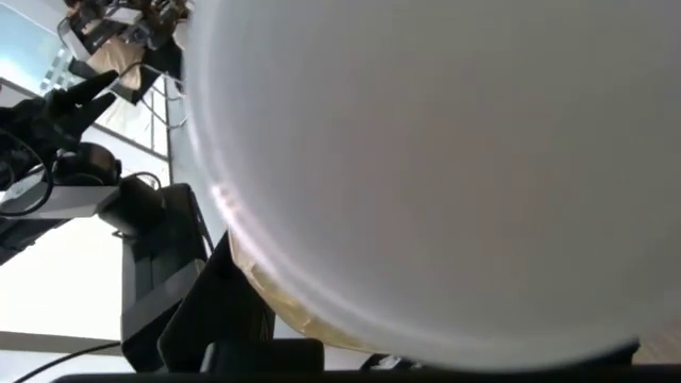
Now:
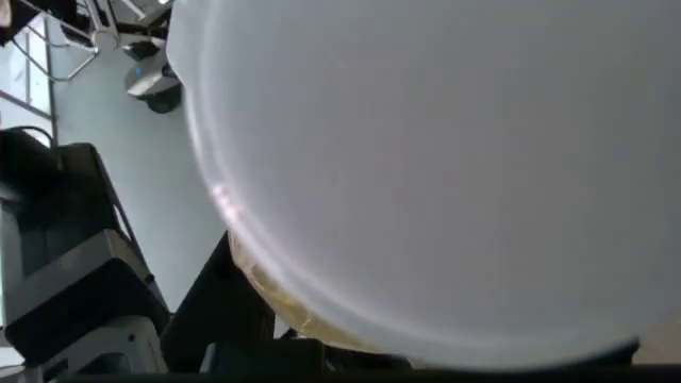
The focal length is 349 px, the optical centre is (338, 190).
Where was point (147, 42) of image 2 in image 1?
hidden
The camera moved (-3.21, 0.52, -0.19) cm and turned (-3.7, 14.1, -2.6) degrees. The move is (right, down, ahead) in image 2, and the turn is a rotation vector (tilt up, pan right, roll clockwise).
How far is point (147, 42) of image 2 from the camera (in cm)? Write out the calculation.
Match in image 1: hidden, so can't triangulate
Depth by eye ≈ 164.8 cm
